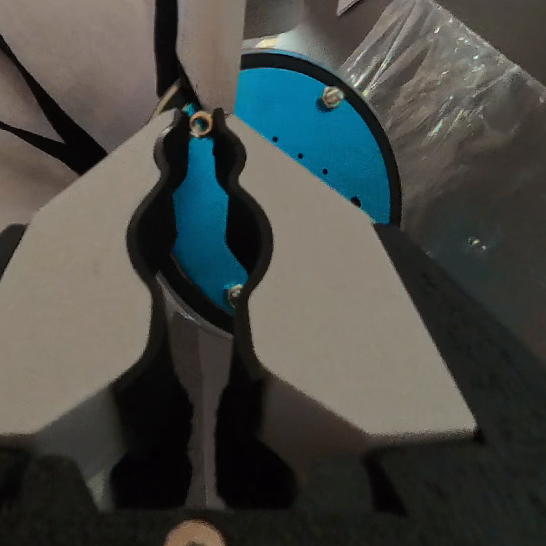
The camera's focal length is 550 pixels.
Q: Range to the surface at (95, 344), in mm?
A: Approximately 75 millimetres.
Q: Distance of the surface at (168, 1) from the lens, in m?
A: Approximately 0.172 metres.
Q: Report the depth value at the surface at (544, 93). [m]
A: Approximately 0.175 metres.
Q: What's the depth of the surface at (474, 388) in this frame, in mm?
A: Approximately 76 millimetres.
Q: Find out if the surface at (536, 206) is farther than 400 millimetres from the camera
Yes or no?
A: No.
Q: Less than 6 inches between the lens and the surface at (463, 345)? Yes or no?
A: Yes.
